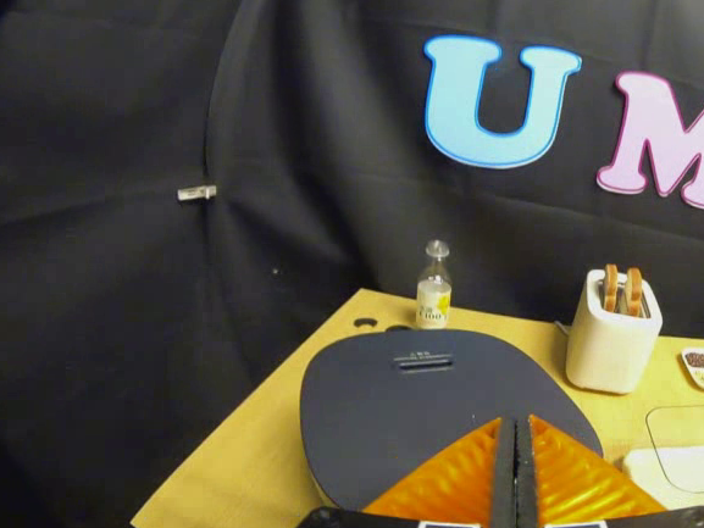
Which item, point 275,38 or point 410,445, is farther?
point 275,38

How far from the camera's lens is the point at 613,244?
2.210 ft

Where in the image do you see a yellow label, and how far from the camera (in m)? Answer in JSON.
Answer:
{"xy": [433, 288], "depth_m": 0.687}

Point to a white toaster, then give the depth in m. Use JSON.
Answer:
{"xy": [613, 343], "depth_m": 0.464}

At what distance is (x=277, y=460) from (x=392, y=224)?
58.0 centimetres

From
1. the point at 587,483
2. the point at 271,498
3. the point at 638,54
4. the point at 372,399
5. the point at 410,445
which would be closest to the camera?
the point at 587,483

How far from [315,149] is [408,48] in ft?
1.054

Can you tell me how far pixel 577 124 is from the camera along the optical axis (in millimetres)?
635

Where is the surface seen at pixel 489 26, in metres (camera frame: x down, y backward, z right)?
(-0.572, -0.646, 0.235)

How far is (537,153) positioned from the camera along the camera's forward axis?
686 mm

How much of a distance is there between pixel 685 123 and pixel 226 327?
1.253 meters

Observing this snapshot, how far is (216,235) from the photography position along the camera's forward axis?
97.7 cm

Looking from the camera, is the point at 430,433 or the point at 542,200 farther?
the point at 542,200

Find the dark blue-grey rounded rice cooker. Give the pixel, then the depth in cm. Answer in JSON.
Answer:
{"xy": [419, 393], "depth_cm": 29.6}

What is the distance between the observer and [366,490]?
21.1 centimetres

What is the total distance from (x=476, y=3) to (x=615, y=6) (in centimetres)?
31.1

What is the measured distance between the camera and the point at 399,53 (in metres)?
0.738

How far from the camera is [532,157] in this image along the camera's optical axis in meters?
0.692

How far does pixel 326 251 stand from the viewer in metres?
0.917

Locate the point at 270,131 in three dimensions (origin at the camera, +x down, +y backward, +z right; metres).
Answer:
(-0.344, -0.886, -0.221)
